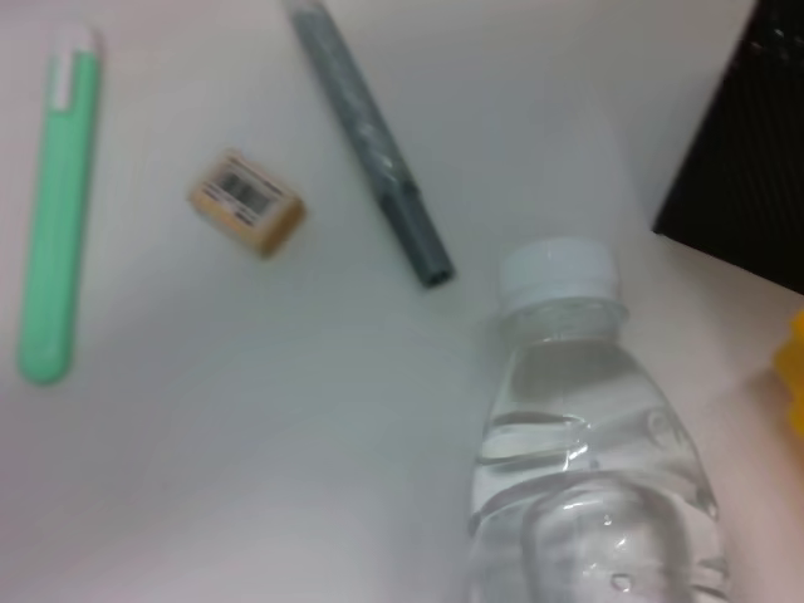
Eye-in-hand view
<question>For my depth test, please say which of the bottle and the eraser is the farther object.</question>
<answer>the eraser</answer>
<question>How much jaw opening does the eraser require?</question>
<answer>0.023 m</answer>
<question>What is the real-world size of the eraser at its longest?</question>
<answer>0.033 m</answer>
<question>Calculate the distance from the bottle seen at (596,509) to the eraser seen at (249,204).</question>
<answer>0.141 m</answer>
